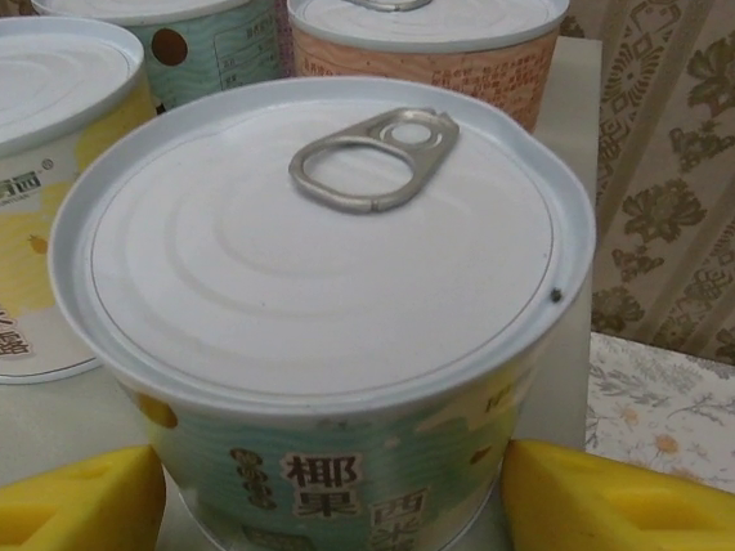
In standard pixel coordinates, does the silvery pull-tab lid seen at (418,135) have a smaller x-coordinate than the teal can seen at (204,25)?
No

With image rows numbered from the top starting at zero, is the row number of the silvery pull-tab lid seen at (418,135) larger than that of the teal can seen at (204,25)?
Yes

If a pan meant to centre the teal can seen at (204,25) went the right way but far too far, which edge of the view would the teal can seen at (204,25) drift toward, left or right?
Right

